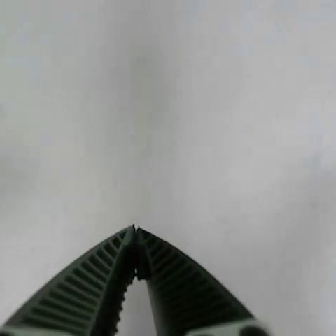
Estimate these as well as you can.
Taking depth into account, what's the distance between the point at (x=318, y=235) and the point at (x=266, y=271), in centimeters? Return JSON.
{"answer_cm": 5}
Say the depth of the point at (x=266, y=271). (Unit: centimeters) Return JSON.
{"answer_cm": 25}
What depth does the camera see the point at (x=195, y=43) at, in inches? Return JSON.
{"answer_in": 10}
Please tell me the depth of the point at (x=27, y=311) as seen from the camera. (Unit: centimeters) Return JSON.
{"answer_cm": 8}
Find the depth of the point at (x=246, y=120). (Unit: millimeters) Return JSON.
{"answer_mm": 257}
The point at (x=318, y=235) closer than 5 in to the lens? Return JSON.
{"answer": false}
